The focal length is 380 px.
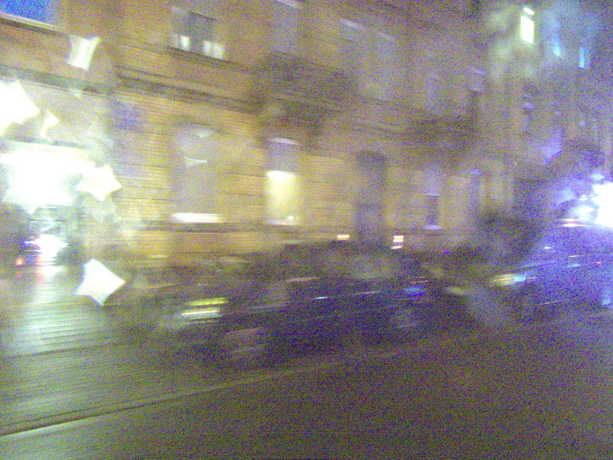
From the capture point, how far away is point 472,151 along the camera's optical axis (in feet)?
40.3

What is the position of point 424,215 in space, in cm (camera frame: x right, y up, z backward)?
(393, 46, -1261)

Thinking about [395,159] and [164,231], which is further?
[395,159]

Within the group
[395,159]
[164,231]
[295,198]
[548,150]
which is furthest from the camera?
[548,150]

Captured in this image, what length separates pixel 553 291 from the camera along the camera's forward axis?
24.3 ft

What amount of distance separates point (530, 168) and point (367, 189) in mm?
8030

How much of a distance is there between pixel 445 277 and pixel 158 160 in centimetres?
637

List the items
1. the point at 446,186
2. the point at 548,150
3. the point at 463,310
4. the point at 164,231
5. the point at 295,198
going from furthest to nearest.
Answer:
the point at 548,150
the point at 446,186
the point at 295,198
the point at 164,231
the point at 463,310

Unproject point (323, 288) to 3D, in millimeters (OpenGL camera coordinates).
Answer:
(219, -707, -4734)

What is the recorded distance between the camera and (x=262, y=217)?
366 inches

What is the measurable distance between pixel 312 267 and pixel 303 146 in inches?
232

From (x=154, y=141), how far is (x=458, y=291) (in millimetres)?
6857

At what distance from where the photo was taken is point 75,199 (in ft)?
56.8

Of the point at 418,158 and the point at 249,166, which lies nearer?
the point at 249,166

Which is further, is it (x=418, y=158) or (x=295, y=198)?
(x=418, y=158)

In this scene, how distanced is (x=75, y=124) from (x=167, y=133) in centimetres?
170

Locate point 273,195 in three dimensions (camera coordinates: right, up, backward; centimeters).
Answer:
(-90, 90, -1025)

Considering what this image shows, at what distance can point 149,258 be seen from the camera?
7.83m

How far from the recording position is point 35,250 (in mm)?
7696

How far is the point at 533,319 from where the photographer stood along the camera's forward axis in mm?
7002

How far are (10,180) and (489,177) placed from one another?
14.2 m

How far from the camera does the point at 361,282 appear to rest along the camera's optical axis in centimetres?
505

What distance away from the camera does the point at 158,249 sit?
26.5 ft
